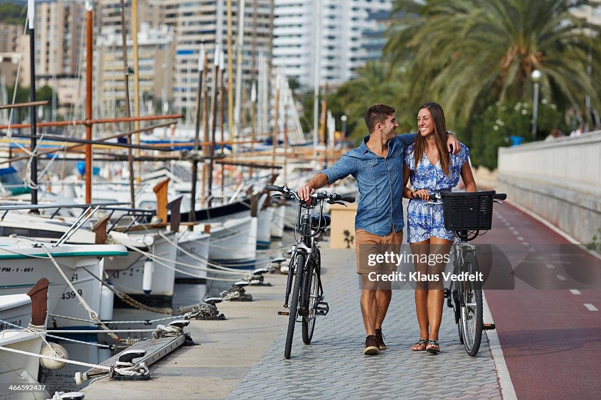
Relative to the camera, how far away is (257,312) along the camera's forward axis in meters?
10.7

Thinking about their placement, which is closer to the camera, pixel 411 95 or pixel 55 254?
pixel 55 254

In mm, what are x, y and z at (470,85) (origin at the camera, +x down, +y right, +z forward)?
(-4899, 7316, 39500)

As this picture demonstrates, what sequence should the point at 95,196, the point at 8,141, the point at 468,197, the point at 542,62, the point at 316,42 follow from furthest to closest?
the point at 316,42 → the point at 542,62 → the point at 95,196 → the point at 8,141 → the point at 468,197

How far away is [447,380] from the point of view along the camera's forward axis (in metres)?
7.12

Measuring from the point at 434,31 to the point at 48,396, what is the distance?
37.8m

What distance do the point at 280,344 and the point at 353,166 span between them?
1913mm

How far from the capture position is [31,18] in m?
16.8

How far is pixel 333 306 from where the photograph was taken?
11.1m

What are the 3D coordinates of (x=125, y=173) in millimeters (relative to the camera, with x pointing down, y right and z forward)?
(-1339, -8785, 46156)

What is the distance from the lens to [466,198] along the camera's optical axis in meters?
7.49

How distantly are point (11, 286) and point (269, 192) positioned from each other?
16.1 metres

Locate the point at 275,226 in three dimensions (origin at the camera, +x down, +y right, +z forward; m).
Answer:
(0.94, -0.88, 32.53)

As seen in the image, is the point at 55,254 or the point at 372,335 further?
the point at 55,254

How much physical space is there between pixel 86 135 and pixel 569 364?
1333 cm

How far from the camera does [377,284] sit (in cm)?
807

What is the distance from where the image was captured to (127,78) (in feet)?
77.5

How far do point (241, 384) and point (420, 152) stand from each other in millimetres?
2543

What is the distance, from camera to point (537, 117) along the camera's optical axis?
144ft

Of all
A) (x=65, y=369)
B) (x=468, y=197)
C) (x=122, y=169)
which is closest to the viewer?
(x=468, y=197)

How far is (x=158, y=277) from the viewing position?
58.4ft

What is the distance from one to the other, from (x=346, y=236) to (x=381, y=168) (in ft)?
36.5

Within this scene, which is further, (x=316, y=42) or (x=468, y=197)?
(x=316, y=42)
